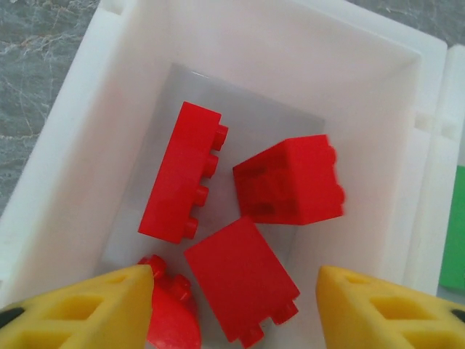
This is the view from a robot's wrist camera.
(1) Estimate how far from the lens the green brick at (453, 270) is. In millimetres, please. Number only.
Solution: 167
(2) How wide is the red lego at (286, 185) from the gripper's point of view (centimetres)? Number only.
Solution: 3.2
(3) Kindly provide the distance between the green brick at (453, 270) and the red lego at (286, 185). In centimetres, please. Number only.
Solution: 13.5
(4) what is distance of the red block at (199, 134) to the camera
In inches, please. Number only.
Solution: 5.2
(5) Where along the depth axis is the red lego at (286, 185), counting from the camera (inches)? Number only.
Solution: 4.3
